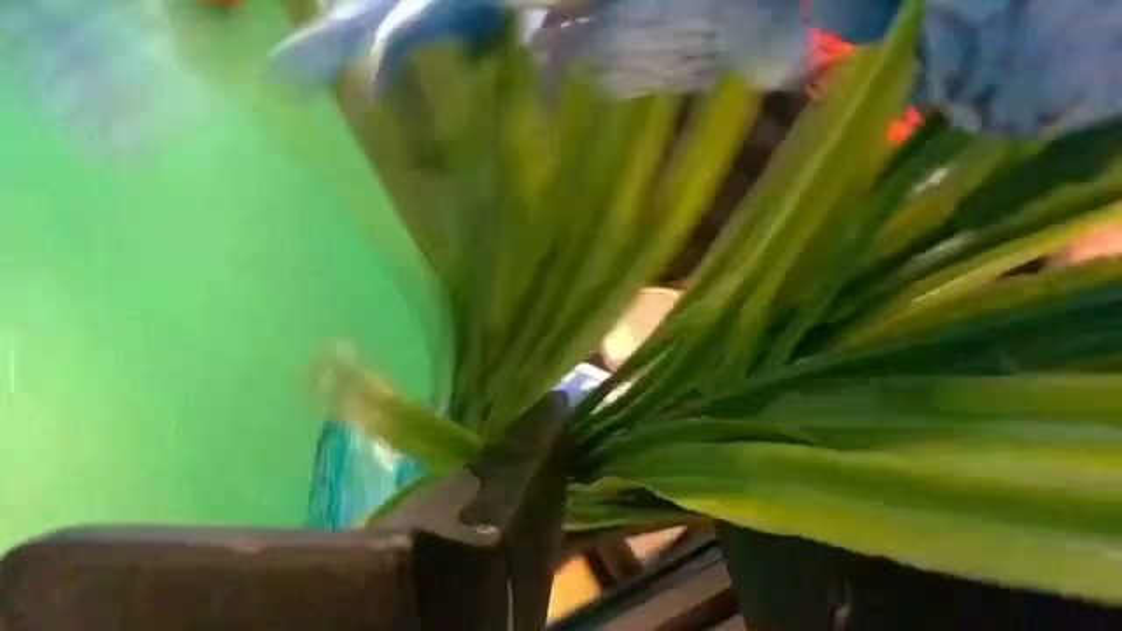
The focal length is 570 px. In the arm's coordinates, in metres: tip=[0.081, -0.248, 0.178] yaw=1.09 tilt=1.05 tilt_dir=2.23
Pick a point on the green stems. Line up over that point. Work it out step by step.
Green stems: pixel (703, 379)
Going straight down, the gripper lands at: (618, 420)
Offset right in the image ~ 0.010 m
Offset up in the image ~ 0.005 m
Image right, in the arm's axes = (cos(yaw), sin(yaw)) = (cos(1.09), sin(1.09)) = (0.462, 0.887)
Image up, in the arm's axes = (-sin(yaw), cos(yaw)) = (-0.887, 0.462)
Move = offset right * image right + offset up * image up = 0.010 * (0.462, 0.887) + 0.005 * (-0.887, 0.462) = (0.000, 0.011) m
Target = tip + move = (0.081, -0.248) + (0.000, 0.011) = (0.081, -0.237) m
Length of the move = sqrt(0.000**2 + 0.011**2) = 0.011 m
Lined up already (within 0.02 m)? 0.011 < 0.02, so yes
